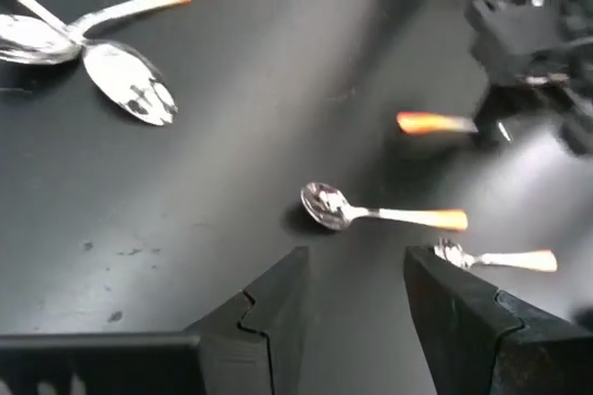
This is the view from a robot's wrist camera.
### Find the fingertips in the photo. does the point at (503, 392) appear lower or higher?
Lower

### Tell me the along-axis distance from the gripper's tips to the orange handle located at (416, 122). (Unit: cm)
Approx. 27.8 cm

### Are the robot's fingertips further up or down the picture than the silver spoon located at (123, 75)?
Down

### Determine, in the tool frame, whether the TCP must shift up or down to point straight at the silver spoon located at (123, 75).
Up

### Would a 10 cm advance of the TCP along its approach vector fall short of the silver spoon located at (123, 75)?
Yes

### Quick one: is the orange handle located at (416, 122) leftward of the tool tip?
No

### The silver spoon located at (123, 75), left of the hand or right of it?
Left

